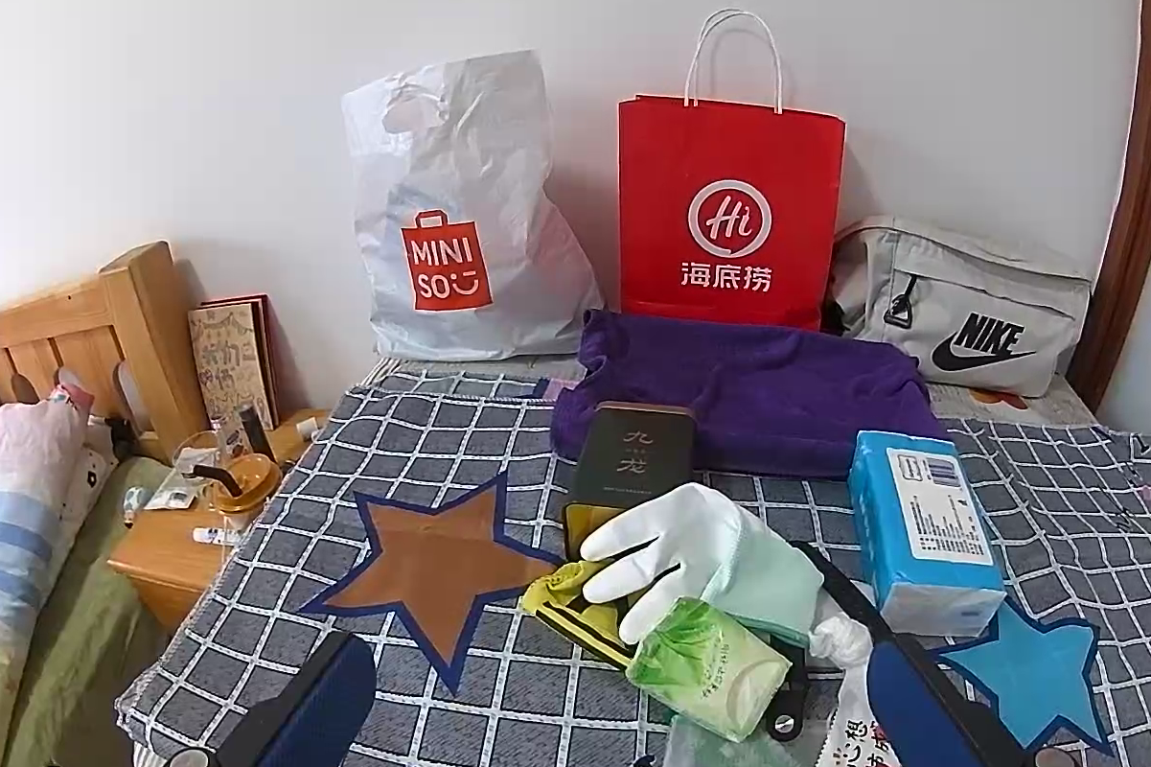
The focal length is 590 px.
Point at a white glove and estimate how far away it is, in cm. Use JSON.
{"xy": [709, 549], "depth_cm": 35.0}
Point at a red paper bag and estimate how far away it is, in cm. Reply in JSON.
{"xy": [725, 190], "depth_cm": 53.8}
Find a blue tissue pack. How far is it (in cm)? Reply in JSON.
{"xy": [928, 563], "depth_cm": 33.8}
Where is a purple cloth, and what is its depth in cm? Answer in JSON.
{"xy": [778, 398], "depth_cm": 56.5}
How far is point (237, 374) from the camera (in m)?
0.785
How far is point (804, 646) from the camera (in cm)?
32.4
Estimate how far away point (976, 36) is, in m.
0.478
